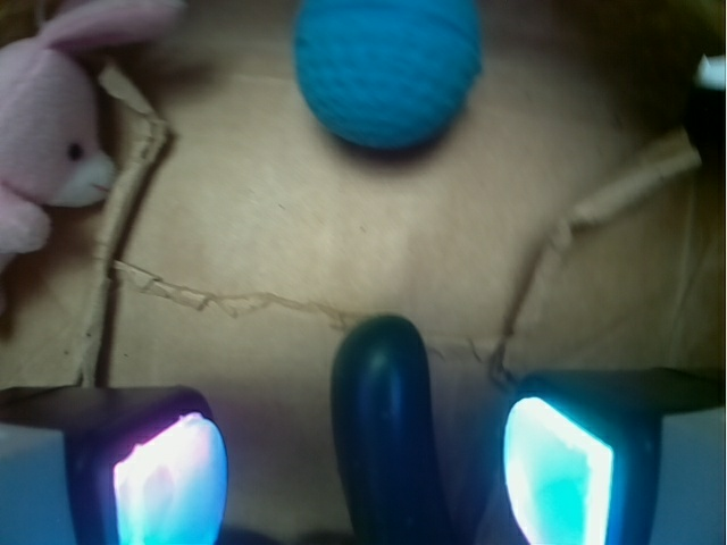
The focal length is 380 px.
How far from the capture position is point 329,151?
0.326ft

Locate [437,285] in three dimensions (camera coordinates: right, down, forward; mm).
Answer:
(24, 2, 99)

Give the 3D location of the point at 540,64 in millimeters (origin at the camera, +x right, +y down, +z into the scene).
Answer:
(52, -57, 96)

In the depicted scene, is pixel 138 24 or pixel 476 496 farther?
pixel 476 496

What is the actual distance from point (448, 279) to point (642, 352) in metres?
0.057

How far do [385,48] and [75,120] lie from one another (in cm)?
6.9

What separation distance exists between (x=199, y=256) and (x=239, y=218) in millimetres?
15

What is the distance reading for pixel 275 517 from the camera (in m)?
0.099

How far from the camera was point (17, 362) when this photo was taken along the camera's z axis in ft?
0.328

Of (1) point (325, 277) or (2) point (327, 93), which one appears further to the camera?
(1) point (325, 277)

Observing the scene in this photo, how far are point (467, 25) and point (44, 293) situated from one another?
122 millimetres

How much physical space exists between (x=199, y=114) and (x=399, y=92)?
0.196 feet

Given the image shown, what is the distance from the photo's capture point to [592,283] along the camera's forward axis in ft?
0.307

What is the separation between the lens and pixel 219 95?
10.0cm

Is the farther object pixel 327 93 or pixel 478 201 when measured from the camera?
pixel 478 201

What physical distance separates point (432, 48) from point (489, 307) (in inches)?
2.49

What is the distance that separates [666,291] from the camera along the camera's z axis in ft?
0.310

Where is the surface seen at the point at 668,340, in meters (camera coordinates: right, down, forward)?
(0.088, 0.017, 0.095)

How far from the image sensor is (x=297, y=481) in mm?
99

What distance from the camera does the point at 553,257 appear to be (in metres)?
0.081

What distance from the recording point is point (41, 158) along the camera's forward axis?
7.5 centimetres
